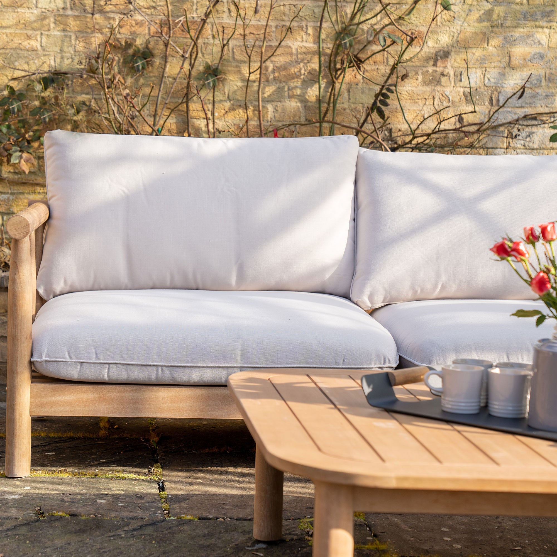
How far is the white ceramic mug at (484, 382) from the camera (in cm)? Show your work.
Opposite edges: (481, 359), (481, 406)
Actual span ≈ 10.4 cm
Span in the image = 406 - 359 = 47 px
Focal length ≈ 2090 px
Distance from the camera = focal length · actual span / span in the image = 2090 · 10.4 / 47 = 462.5 cm
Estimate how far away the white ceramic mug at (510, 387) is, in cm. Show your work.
Opposite edges: (510, 367), (510, 418)
Actual span ≈ 11.1 cm
Span in the image = 418 - 367 = 51 px
Distance from the camera = focal length · actual span / span in the image = 2090 · 11.1 / 51 = 454.9 cm
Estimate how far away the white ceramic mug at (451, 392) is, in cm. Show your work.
Opposite edges: (423, 380), (481, 380)
Actual span ≈ 12.6 cm
Span in the image = 481 - 423 = 58 px
Distance from the camera = focal length · actual span / span in the image = 2090 · 12.6 / 58 = 454.0 cm
